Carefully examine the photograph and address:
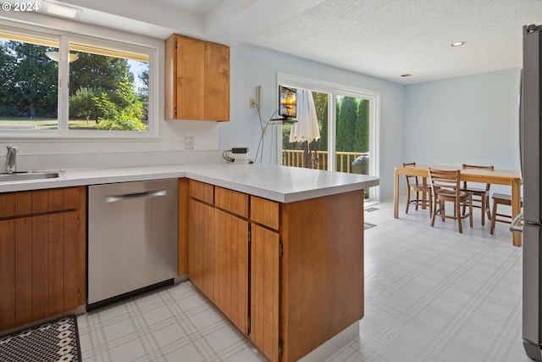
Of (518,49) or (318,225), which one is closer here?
(318,225)

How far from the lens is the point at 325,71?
14.8 ft

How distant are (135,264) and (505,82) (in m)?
6.02

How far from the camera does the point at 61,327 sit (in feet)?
5.93

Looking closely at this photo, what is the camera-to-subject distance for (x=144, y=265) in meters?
2.17

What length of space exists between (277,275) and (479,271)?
7.30 feet

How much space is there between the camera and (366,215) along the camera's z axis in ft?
15.2

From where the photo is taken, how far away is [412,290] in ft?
7.51

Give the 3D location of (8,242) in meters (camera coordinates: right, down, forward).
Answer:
(-1.47, 0.34, 1.67)

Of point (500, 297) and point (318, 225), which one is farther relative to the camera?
point (500, 297)

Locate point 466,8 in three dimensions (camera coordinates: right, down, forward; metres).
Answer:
(1.79, -1.58, 2.73)

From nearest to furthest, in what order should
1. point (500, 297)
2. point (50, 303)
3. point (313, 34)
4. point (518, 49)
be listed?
point (50, 303), point (500, 297), point (313, 34), point (518, 49)

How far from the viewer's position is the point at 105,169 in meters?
2.40

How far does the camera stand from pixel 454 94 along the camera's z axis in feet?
18.1

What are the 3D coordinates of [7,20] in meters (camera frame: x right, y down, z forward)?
(-1.91, -1.16, 2.16)

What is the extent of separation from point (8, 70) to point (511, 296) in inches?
161

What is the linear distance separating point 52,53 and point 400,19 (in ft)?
10.3

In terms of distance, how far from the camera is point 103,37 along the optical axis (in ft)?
8.27

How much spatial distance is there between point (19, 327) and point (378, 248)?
302cm

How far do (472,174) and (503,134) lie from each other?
78.7 inches

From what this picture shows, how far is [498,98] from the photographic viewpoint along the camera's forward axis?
503 centimetres

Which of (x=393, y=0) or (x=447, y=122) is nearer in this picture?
(x=393, y=0)

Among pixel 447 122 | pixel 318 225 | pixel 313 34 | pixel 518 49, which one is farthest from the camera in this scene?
pixel 447 122
